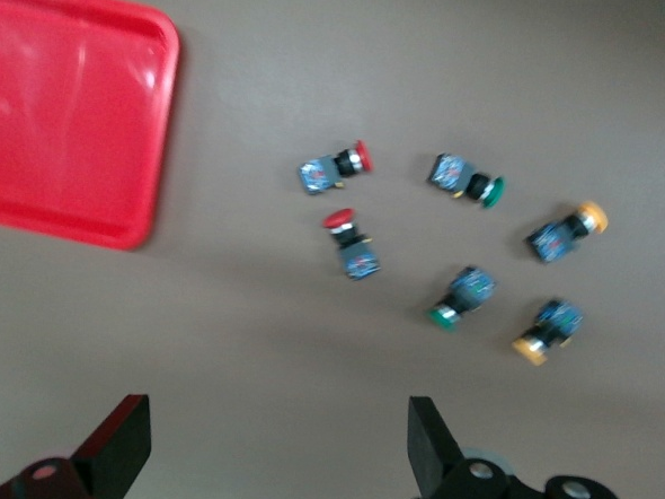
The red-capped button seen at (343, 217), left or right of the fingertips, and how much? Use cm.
5.0 to the right
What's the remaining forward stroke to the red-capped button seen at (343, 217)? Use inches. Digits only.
13.2
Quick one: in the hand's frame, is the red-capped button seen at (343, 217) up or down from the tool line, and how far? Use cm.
5.8 up
